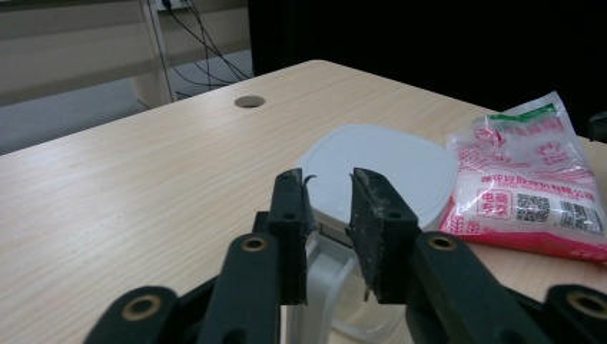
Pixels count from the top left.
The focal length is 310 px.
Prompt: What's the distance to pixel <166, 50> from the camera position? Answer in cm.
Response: It's 155.5 cm away.

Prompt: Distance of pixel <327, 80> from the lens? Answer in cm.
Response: Approximately 59.8 cm.

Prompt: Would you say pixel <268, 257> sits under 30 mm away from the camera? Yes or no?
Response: no

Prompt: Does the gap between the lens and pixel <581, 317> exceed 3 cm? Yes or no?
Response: yes

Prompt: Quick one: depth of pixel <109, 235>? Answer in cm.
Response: 26.4 cm.

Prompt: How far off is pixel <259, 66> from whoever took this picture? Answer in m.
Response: Pixel <259, 66> sits about 1.578 m away.

